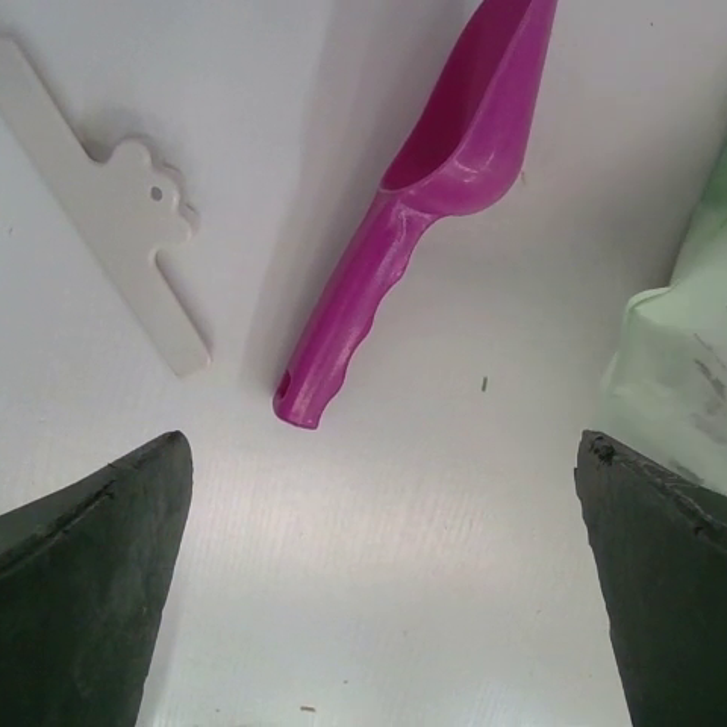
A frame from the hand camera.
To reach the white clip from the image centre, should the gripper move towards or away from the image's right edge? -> away from
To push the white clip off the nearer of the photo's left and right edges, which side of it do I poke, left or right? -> right
